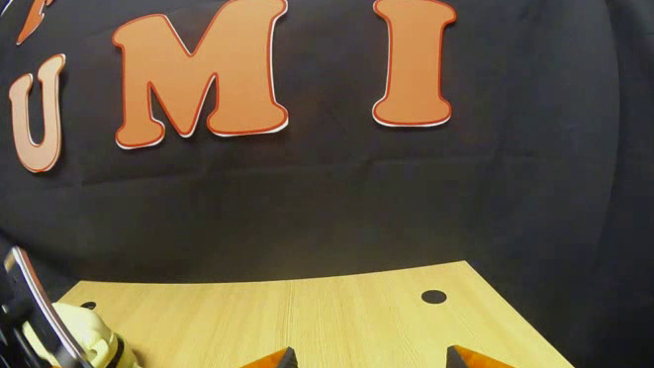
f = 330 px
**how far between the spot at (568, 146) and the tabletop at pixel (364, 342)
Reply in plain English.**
I'd say 684 millimeters.

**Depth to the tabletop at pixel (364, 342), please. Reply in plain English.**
Its depth is about 466 millimeters.

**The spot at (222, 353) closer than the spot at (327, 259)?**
Yes

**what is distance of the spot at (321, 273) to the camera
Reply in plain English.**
It's 697 millimeters away.

